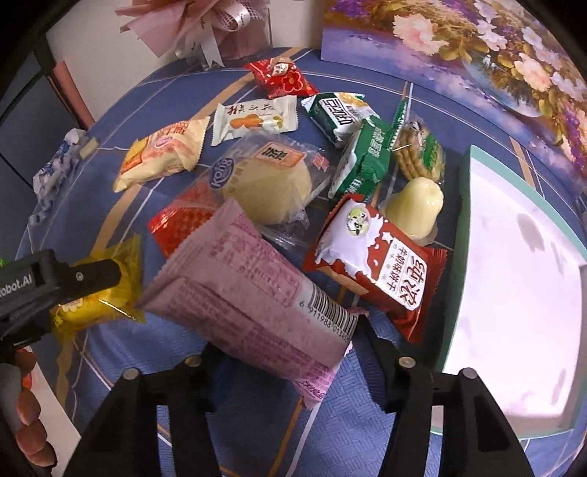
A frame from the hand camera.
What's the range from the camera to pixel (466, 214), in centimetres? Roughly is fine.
It's about 12 centimetres away.
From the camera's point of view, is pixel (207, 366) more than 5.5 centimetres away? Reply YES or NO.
YES
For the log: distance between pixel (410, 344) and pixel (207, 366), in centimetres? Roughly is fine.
The distance is about 11 centimetres.
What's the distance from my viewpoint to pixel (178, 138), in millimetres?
I'd estimate 155 millimetres.
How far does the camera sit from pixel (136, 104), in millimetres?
Maybe 281 millimetres.
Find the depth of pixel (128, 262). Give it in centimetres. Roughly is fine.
It's roughly 14 centimetres from the lens.
